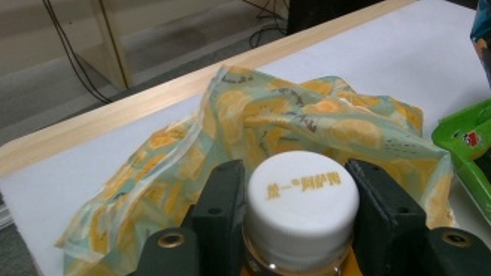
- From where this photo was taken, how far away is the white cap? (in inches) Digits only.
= 3.4
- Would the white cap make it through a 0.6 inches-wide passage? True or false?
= False.
